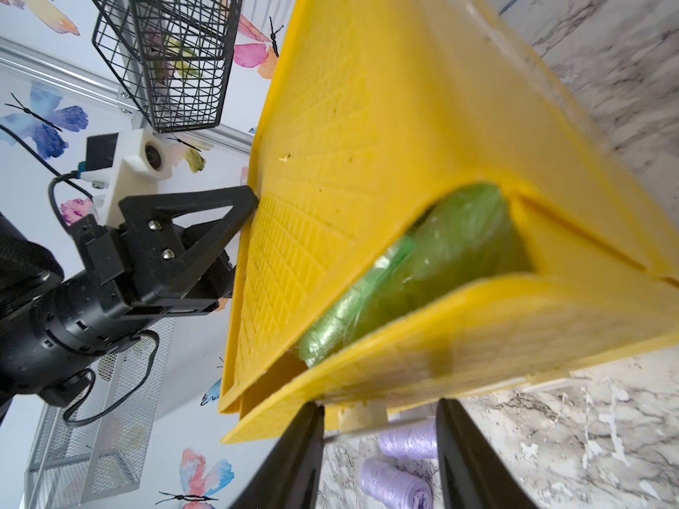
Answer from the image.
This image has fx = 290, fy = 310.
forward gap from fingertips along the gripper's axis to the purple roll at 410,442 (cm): 12.3
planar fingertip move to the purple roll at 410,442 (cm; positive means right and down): [+3.6, +20.4]
